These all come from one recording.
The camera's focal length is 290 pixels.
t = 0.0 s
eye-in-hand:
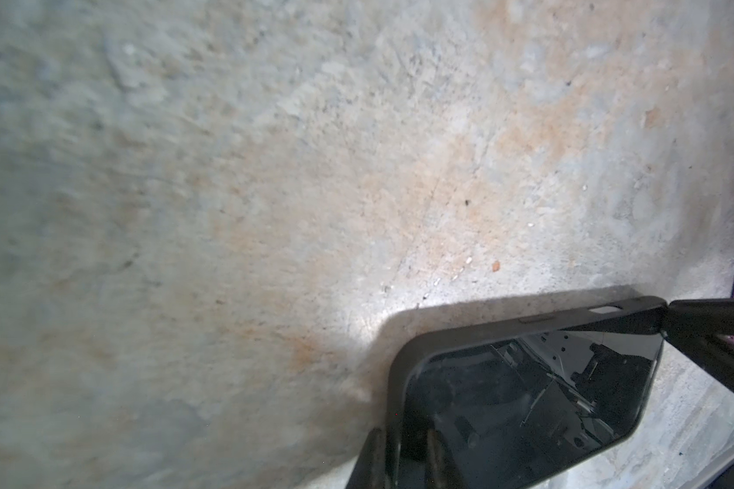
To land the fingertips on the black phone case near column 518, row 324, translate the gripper 1.7in to the right, 1.0in up and 1.0in forward.
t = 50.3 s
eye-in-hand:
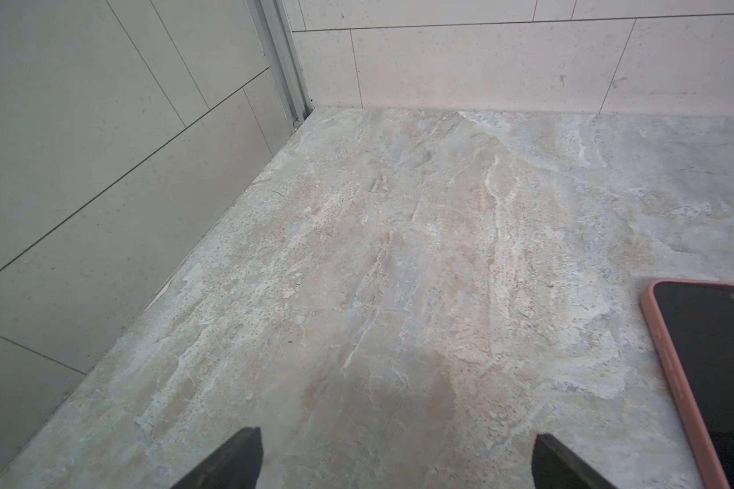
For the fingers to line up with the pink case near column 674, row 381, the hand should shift 5.5in to the right.
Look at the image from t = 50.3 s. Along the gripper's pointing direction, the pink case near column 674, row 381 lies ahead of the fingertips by 1.8in.
